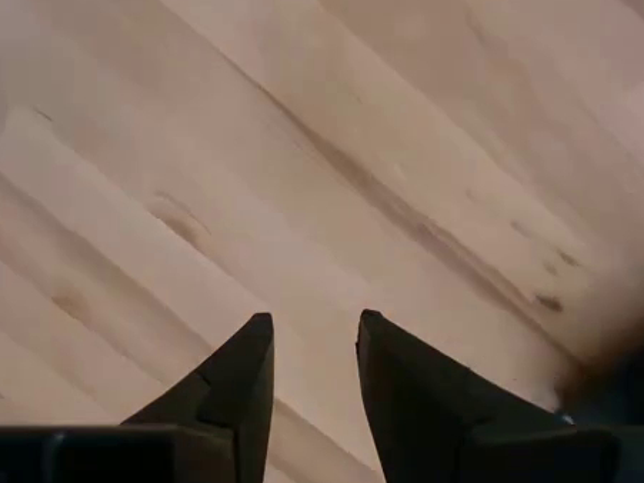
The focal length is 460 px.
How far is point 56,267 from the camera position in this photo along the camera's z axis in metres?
0.262

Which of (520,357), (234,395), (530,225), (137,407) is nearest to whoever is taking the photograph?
(234,395)

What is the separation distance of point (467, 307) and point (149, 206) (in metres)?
0.180

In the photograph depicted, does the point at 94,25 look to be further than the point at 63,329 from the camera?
No

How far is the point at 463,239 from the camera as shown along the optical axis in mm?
242

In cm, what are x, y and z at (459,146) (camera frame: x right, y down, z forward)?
(6.4, -4.5, 22.8)

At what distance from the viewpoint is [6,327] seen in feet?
0.911

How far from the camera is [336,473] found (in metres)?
0.293

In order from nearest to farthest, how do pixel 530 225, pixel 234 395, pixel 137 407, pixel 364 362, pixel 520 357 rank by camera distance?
pixel 234 395, pixel 364 362, pixel 530 225, pixel 520 357, pixel 137 407

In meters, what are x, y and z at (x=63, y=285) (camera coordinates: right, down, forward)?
(-0.157, 0.026, 0.265)

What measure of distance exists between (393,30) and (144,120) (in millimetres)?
129

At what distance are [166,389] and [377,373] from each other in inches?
9.16

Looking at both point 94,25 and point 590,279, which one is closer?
point 94,25

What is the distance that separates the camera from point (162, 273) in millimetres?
258

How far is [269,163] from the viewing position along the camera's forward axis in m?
0.235

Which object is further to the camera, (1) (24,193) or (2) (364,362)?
(1) (24,193)

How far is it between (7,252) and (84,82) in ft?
0.381

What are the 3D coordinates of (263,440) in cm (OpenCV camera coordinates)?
(-1.0, 3.5, 7.9)

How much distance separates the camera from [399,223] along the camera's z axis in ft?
0.792

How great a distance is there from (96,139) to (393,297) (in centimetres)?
18.0

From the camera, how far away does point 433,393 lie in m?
0.069

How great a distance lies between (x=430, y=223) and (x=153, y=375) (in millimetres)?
190

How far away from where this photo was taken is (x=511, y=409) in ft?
0.216
